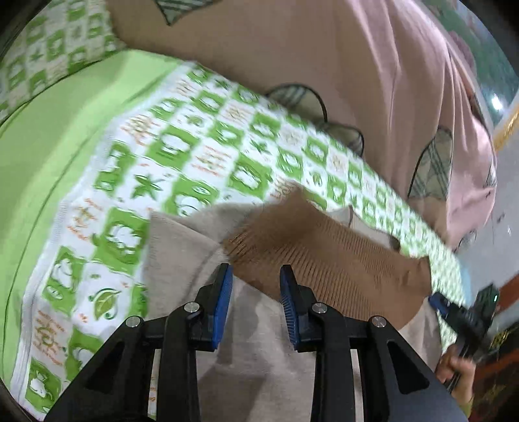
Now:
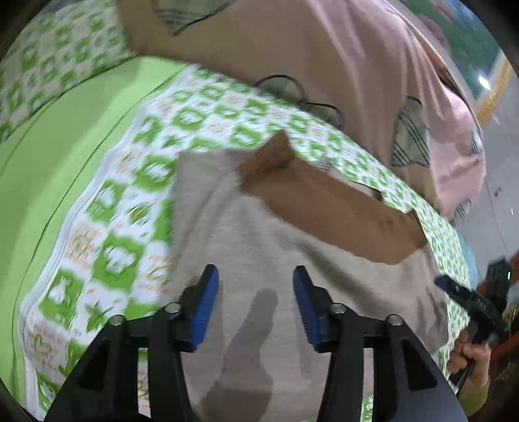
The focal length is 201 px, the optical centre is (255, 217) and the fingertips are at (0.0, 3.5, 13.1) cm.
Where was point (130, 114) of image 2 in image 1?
[94, 137]
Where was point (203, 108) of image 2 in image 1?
[194, 127]
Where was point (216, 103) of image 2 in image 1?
[213, 120]
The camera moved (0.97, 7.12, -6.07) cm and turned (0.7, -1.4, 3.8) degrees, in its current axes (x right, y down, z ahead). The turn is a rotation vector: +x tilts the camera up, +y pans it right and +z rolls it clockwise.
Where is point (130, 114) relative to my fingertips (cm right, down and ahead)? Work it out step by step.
Same point in image 1: (94, 137)
Lens distortion: too large to triangulate
Estimated depth ≈ 19.9 cm
Right of the camera ≈ -16.4 cm
Down from the camera ≈ -13.6 cm
Offset = (right, down, depth) - fingertips = (-16.4, -13.6, 19.9) - (0.0, 3.5, 13.1) = (-16.4, -17.1, 6.8) cm
If I closed now, would that point be between the fingertips? no
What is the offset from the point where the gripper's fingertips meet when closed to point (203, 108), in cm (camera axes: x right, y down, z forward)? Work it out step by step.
Same point in image 1: (194, 127)
Lens distortion: too large to triangulate
Estimated depth ≈ 25.4 cm
Right of the camera ≈ -7.6 cm
Down from the camera ≈ -15.9 cm
Offset = (right, down, depth) - fingertips = (-7.6, -15.9, 25.4) - (0.0, 3.5, 13.1) = (-7.6, -19.4, 12.3) cm
If I closed now, would that point be between the fingertips? no
